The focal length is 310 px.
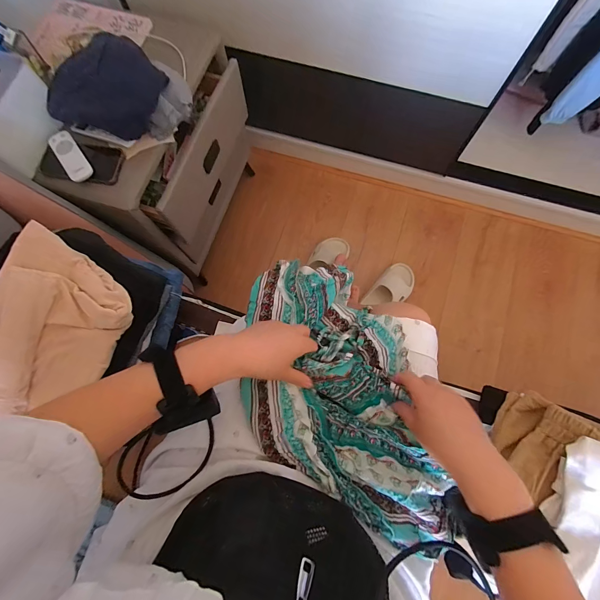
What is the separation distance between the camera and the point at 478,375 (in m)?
0.94

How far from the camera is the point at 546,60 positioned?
81.9 cm

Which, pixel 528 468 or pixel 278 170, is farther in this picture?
pixel 278 170

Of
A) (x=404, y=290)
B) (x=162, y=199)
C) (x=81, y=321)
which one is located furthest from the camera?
(x=404, y=290)

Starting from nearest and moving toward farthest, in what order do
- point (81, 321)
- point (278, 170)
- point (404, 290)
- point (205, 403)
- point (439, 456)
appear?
point (439, 456) → point (205, 403) → point (81, 321) → point (404, 290) → point (278, 170)

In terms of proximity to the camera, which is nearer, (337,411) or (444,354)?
(337,411)

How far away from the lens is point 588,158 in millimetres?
1033

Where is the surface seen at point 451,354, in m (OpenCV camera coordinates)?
(0.473, 0.171, 0.965)

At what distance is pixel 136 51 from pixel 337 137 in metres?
0.68

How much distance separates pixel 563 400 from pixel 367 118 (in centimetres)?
106.9

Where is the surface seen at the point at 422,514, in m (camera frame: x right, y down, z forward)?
(0.143, 0.251, 0.362)

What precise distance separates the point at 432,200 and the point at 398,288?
370 mm

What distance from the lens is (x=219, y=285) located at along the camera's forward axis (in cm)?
96.6

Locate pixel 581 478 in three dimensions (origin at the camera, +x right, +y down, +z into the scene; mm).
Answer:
(310, 197, 342)

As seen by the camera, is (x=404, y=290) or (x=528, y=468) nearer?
(x=528, y=468)

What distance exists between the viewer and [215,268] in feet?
3.26

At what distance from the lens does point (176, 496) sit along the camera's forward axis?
356 mm

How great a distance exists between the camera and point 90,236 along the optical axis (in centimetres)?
45.1

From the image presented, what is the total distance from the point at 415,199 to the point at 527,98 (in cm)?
44.9

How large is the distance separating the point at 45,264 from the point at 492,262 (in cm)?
113.4

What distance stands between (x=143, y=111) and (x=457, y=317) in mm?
977

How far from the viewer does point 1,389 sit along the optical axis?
0.34 meters

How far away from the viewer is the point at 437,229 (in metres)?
1.05
